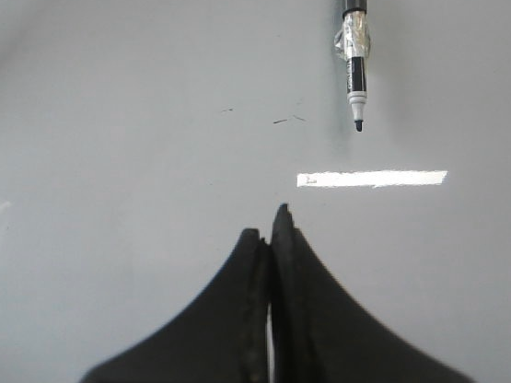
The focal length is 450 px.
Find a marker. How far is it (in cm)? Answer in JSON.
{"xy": [355, 30], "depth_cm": 35.4}
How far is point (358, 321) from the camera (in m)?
0.08
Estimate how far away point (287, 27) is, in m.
0.38
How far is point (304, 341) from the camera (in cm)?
7.4
